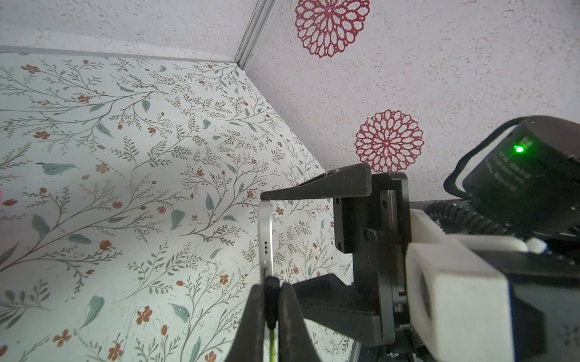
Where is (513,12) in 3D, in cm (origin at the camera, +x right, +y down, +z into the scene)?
(43.6, -28.8, 37.5)

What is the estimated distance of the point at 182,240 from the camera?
0.294 meters

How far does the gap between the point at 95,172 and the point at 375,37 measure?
2.098 ft

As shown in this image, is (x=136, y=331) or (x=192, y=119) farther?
(x=192, y=119)

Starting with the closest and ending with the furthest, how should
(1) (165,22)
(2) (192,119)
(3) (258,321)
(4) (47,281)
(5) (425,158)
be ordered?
(3) (258,321) < (4) (47,281) < (2) (192,119) < (1) (165,22) < (5) (425,158)

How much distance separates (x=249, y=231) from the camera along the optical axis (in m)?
0.360

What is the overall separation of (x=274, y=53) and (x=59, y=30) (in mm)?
515

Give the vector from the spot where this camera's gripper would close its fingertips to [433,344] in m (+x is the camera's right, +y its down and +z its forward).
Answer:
(0.058, 0.007, -0.020)

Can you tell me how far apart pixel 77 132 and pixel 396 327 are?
1.430ft

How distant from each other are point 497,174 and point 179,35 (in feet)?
2.123

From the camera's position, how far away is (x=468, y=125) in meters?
0.457

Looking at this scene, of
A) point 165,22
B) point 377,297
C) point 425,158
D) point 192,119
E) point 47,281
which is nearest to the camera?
point 377,297

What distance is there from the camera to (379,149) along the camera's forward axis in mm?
594

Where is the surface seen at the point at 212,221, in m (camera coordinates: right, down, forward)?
(-0.107, 0.066, 0.334)

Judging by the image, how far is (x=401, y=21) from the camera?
0.468 m

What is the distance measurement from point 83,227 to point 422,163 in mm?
694

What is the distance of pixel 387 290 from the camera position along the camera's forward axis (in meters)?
0.139

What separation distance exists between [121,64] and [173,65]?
0.109 metres

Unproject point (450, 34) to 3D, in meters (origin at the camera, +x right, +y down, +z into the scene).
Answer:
(0.368, -0.286, 0.428)

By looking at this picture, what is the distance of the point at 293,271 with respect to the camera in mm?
366

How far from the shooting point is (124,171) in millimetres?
302

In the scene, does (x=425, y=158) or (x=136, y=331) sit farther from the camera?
(x=425, y=158)

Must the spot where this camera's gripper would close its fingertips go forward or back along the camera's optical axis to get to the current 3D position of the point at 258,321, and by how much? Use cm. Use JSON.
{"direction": "back", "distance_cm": 2.5}

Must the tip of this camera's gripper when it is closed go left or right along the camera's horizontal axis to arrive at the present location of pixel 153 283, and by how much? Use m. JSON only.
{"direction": "left", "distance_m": 0.154}

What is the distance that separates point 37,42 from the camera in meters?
0.337

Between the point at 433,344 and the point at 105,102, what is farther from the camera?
the point at 105,102

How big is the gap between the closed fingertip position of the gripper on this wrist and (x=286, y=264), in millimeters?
288
